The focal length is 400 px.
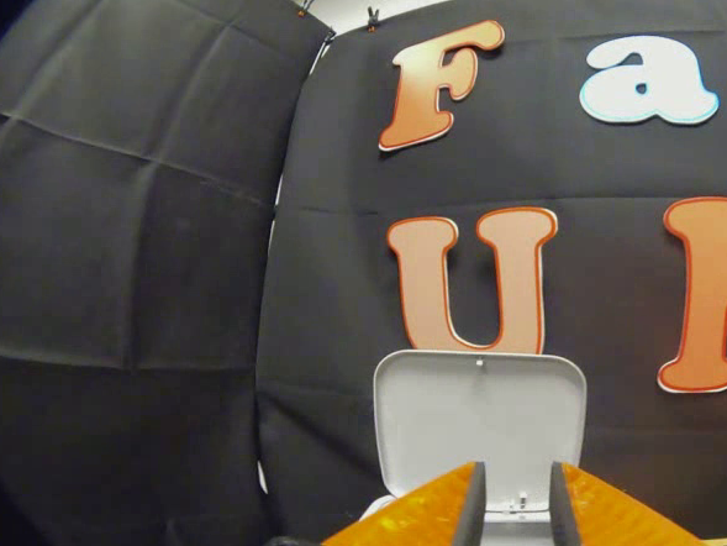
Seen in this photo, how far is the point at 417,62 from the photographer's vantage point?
2.824 feet

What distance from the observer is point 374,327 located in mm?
784

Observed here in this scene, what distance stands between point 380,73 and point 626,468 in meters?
1.142

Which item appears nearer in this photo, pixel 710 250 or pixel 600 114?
pixel 710 250

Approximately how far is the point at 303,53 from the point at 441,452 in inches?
45.91

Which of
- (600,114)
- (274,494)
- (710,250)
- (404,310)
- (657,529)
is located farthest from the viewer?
(274,494)

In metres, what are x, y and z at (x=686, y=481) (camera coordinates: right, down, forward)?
(0.472, 0.402, 0.390)

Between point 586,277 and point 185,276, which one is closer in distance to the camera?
point 586,277

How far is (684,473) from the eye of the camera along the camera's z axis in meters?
0.395

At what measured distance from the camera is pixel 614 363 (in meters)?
0.486

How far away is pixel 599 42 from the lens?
0.570 metres

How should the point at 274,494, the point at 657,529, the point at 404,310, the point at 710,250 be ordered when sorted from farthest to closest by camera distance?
1. the point at 274,494
2. the point at 404,310
3. the point at 710,250
4. the point at 657,529

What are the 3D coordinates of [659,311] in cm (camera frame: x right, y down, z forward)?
(41.8, 6.8, 44.7)

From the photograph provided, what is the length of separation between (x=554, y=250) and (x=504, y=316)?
0.485ft

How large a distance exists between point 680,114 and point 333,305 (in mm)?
785

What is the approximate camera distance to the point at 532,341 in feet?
1.861

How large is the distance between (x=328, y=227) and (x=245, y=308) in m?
0.279

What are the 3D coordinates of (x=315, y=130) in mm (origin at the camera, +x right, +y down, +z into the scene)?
(-146, -397, 946)

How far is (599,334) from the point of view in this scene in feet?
1.653

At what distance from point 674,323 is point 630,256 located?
0.136 metres

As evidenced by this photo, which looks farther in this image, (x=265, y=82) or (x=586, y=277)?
(x=265, y=82)

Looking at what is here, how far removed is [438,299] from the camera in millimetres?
698

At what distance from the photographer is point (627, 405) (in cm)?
46.7
